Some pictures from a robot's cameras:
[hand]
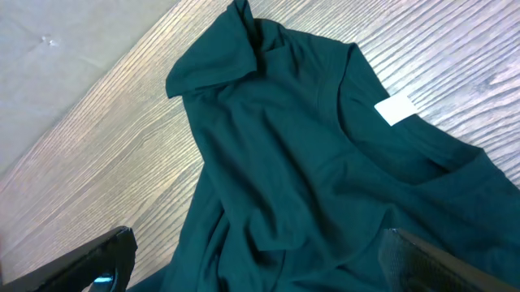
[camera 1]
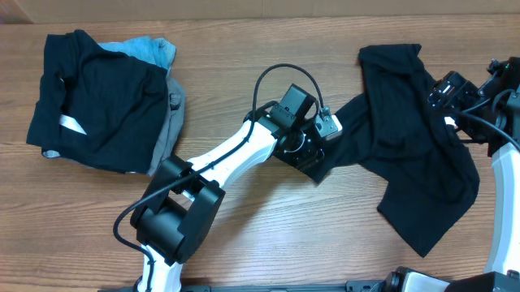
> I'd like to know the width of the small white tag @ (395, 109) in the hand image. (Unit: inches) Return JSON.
{"value_in": 1.3}
